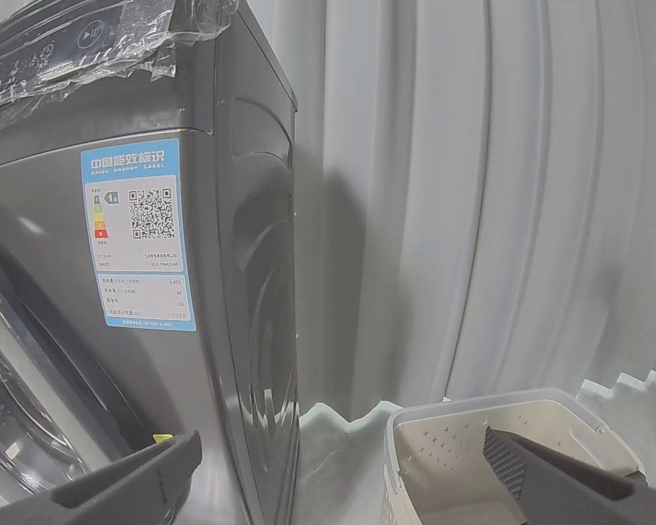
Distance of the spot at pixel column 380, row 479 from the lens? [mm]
635 millimeters
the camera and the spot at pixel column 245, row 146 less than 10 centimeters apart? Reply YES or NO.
NO
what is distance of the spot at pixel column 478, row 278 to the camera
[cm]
77.6 centimeters
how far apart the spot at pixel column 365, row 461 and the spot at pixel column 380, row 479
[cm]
7.0 centimeters
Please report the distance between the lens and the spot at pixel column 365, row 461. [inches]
27.3 inches
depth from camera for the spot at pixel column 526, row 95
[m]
0.605 meters
